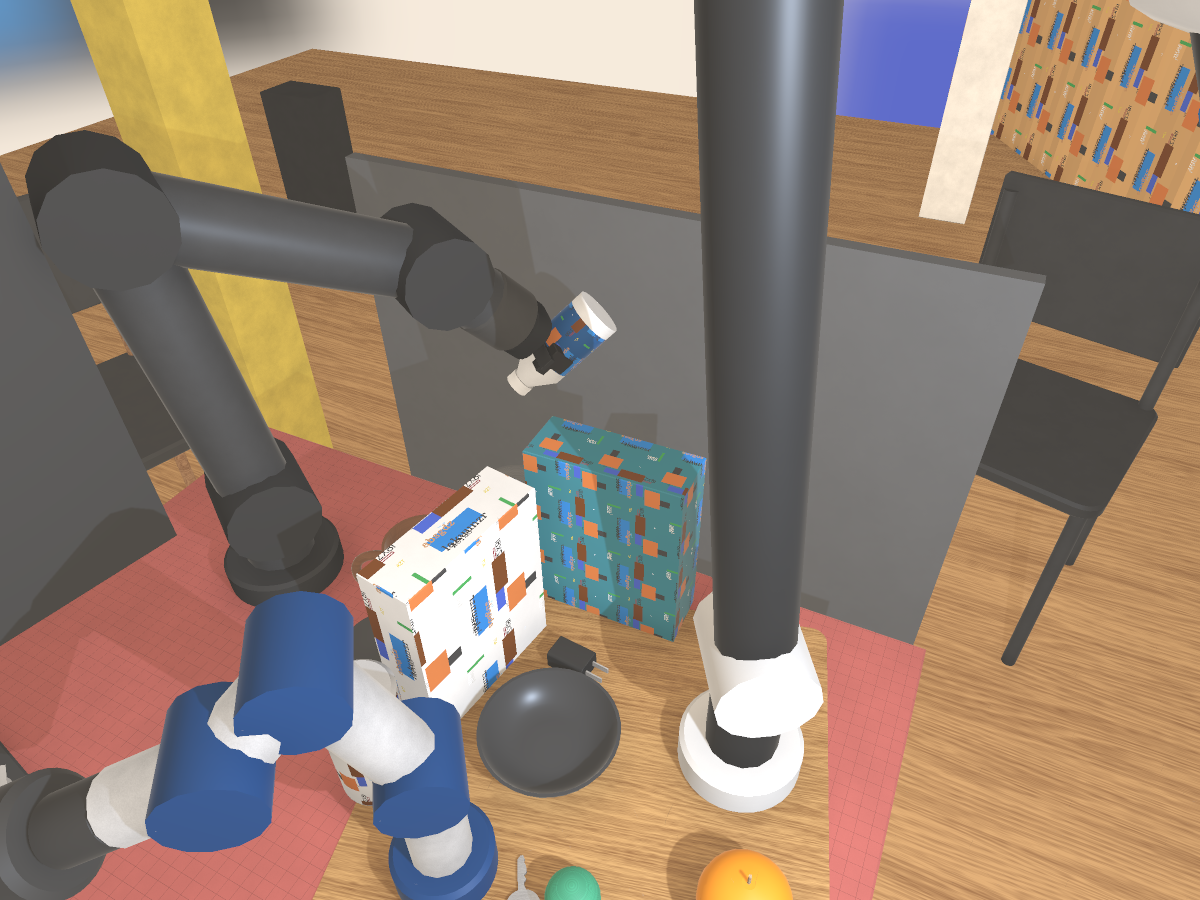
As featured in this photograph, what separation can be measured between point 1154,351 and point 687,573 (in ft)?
4.381

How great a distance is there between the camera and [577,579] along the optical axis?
0.836m

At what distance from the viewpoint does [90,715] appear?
77.3 cm

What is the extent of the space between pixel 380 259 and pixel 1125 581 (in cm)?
191.6

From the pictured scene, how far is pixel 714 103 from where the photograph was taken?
358 millimetres

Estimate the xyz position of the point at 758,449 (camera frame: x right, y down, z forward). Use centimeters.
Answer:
(9.0, 0.0, 46.7)

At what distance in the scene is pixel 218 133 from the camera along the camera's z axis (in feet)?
4.709

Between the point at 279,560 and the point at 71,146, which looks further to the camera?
the point at 279,560

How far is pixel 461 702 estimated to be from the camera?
0.754 metres

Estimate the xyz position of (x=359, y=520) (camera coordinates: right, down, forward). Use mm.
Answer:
(-285, 84, 974)

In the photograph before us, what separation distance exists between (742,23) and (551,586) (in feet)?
2.061

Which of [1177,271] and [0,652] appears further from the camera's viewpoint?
[1177,271]

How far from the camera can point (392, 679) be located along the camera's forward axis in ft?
2.155

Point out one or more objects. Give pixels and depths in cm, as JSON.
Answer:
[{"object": "bottle", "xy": [572, 339], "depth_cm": 92.3}, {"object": "plug", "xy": [574, 658], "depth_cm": 79.0}]

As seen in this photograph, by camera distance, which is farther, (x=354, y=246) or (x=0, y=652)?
(x=0, y=652)

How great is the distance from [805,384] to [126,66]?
1.342m

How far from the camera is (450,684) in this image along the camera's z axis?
725 millimetres

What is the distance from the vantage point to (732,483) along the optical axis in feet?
1.616
